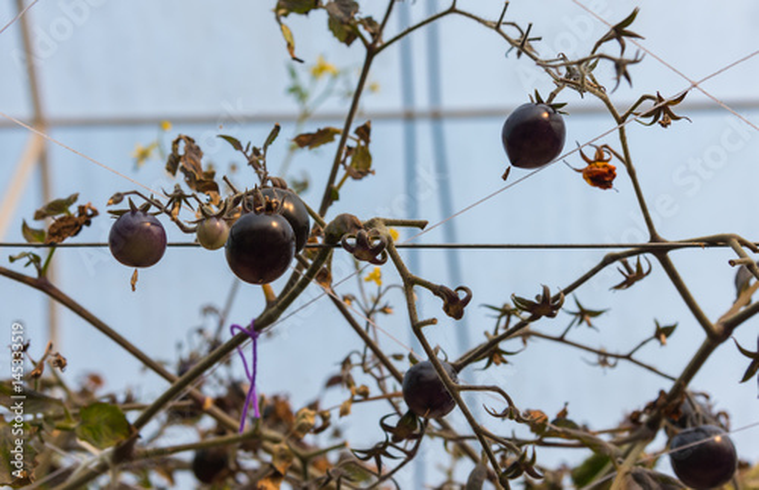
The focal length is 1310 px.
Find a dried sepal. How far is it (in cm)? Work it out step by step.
Location: (539, 304)
Edge pixels: (515, 305), (563, 302)
Span in pixels = sqrt((563 - 515)**2 + (305 - 302)**2) = 48 px
Real span ~ 2.3 cm
Distance from the camera = focal length * real span / span in pixels = 1310 * 2.3 / 48 = 62.8 cm
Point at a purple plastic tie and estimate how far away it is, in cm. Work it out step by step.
Location: (248, 372)
Edge pixels: (242, 433), (251, 322)
Span in pixels = sqrt((251 - 242)**2 + (433 - 322)**2) = 111 px
Real span ~ 6.1 cm
Distance from the camera = focal length * real span / span in pixels = 1310 * 6.1 / 111 = 72.0 cm
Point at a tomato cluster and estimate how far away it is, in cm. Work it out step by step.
Location: (213, 232)
Edge pixels: (108, 241), (308, 231)
Span in pixels = sqrt((308 - 108)**2 + (241 - 231)**2) = 200 px
Real span ~ 9.4 cm
Distance from the camera = focal length * real span / span in pixels = 1310 * 9.4 / 200 = 61.6 cm
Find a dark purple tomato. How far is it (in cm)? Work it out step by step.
Location: (260, 248)
Edge pixels: (243, 279), (278, 214)
Span in pixels = sqrt((278 - 243)**2 + (279 - 214)**2) = 74 px
Real span ~ 3.4 cm
Distance from the camera = focal length * real span / span in pixels = 1310 * 3.4 / 74 = 60.2 cm
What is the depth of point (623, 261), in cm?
70.5
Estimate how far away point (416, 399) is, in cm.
66.5
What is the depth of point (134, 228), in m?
0.648
